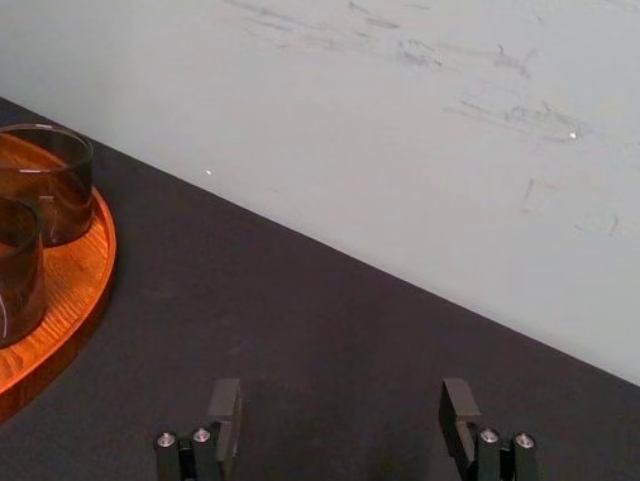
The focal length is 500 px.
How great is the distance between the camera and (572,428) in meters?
0.32

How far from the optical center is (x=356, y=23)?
0.36 meters

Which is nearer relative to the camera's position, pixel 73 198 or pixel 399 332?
pixel 73 198

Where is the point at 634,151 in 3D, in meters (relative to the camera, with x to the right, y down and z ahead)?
(0.205, -0.058, 0.322)

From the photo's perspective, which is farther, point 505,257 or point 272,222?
point 272,222

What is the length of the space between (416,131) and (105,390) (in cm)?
26.8

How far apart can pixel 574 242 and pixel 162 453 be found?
32.1cm

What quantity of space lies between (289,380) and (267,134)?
212mm

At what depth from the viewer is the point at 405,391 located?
312 mm

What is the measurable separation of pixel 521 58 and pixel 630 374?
0.26 m

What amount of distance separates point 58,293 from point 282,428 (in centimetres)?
15.9

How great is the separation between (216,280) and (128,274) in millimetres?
60

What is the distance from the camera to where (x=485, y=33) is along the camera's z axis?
327mm

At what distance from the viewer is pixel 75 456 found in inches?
8.91

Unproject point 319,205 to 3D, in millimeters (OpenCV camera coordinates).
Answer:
(0, -30, 426)

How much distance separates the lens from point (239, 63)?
402mm

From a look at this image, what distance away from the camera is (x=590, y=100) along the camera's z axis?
0.32m

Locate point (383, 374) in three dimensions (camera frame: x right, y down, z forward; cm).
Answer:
(4.1, 8.6, 32.0)

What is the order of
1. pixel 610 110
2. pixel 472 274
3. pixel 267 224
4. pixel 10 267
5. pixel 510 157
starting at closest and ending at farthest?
1. pixel 10 267
2. pixel 610 110
3. pixel 510 157
4. pixel 472 274
5. pixel 267 224

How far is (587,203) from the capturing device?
0.34m

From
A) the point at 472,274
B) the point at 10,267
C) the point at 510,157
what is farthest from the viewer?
the point at 472,274

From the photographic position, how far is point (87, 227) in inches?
13.81
